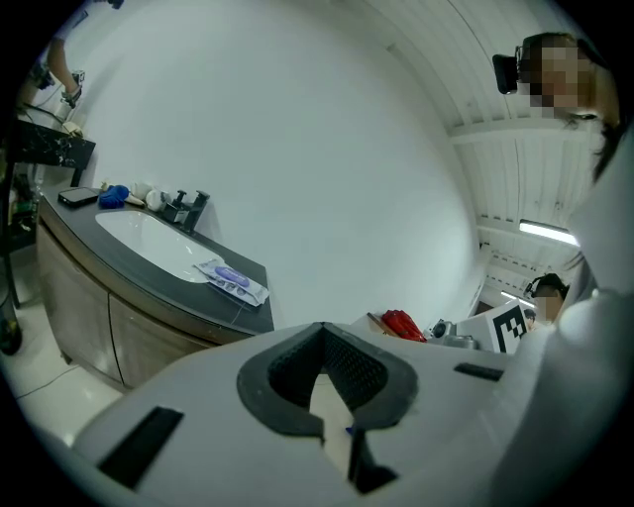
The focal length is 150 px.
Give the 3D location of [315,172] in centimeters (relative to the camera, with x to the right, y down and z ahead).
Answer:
(-1.4, -41.3, 71.8)

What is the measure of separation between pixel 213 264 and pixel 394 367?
488mm

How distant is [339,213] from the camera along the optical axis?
0.825m

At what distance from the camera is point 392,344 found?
7.2 cm

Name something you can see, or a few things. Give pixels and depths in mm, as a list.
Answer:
- pack (230, 280): 372 mm

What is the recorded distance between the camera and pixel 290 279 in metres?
0.812

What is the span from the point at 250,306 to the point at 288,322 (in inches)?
22.91

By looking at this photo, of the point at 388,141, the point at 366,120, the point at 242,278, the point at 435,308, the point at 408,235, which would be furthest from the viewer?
the point at 435,308

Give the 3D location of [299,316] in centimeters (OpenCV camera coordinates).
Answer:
(-11.7, 40.4, 89.6)

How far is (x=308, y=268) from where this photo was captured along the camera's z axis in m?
0.838

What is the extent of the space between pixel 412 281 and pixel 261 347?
5.112ft

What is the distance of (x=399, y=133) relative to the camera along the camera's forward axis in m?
0.856

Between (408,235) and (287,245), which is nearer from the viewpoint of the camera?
(287,245)

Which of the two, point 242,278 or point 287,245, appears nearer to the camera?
point 242,278

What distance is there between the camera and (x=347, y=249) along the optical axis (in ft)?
2.968

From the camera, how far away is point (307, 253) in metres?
0.812

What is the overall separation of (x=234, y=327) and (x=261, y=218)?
52.4cm

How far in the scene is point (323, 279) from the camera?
0.894 meters
